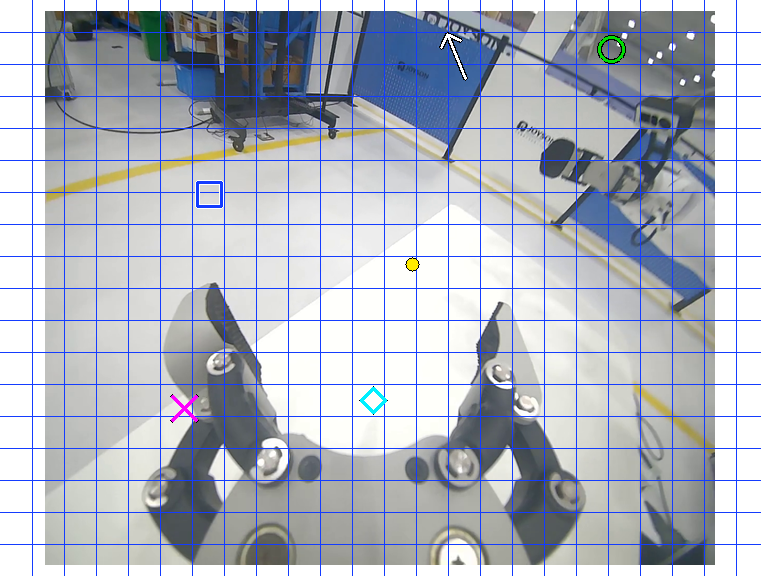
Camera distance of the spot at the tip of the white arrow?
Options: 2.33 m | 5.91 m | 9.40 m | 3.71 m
2.33 m
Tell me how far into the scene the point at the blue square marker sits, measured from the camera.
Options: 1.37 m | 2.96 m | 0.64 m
1.37 m
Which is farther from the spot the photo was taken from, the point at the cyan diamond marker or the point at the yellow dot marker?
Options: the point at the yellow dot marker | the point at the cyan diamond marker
the point at the yellow dot marker
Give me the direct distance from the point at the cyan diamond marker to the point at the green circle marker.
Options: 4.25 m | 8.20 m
4.25 m
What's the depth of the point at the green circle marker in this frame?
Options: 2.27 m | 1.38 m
2.27 m
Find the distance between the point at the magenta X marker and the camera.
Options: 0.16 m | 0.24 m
0.24 m
